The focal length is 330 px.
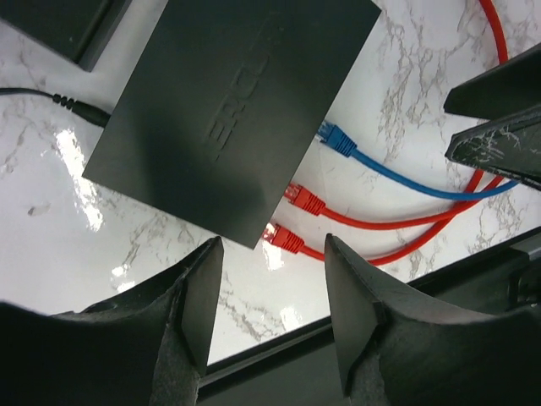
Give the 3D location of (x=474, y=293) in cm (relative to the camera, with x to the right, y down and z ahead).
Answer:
(18.9, 8.4, 31.1)

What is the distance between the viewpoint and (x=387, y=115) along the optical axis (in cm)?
23.5

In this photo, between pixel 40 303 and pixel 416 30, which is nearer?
pixel 40 303

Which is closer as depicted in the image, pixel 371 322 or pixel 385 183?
pixel 371 322

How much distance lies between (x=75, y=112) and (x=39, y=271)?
0.094 m

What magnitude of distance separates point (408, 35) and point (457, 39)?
0.044 meters

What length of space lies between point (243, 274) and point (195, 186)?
3.14 inches

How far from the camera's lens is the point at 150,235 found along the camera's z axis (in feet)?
0.658

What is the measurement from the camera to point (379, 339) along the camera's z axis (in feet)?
0.241

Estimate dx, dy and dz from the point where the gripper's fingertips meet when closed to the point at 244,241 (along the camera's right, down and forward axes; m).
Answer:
(-0.016, 0.003, 0.045)

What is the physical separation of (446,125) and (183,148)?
0.201m

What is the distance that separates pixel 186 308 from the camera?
0.292 ft

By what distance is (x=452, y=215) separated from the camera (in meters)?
0.268

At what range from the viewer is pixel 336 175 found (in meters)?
0.233

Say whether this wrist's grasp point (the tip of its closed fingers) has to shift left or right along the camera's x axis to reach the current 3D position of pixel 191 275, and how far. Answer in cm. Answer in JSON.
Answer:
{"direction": "left", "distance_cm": 2.3}

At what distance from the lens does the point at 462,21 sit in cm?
23.7

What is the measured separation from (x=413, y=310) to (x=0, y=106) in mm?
201

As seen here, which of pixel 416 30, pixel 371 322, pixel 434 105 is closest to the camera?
pixel 371 322

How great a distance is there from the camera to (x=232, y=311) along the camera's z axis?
232 millimetres

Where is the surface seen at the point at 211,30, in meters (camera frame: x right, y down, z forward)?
(-0.031, -0.085, 0.161)

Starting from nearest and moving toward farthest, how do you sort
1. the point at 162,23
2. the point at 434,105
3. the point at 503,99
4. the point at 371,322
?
the point at 371,322, the point at 162,23, the point at 503,99, the point at 434,105

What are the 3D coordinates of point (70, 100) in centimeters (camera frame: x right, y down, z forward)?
(-9.8, -5.0, 15.7)

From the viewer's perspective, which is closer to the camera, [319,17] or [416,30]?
[319,17]

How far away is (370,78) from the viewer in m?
0.224

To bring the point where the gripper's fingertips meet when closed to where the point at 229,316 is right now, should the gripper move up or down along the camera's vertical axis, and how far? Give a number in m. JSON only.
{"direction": "down", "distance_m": 0.060}

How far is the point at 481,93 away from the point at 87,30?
0.195 metres

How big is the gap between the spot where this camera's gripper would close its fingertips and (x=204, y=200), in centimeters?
5.2
